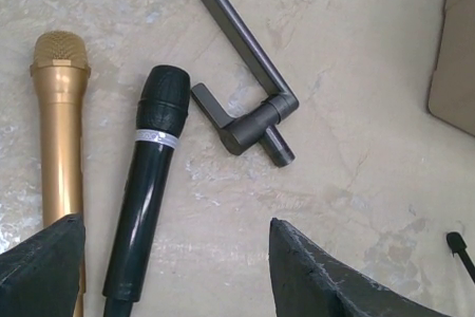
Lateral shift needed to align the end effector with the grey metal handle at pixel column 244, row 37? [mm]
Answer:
right: 51
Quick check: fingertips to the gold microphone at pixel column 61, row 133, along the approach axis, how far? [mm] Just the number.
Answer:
171
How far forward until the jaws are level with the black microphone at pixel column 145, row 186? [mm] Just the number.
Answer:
148
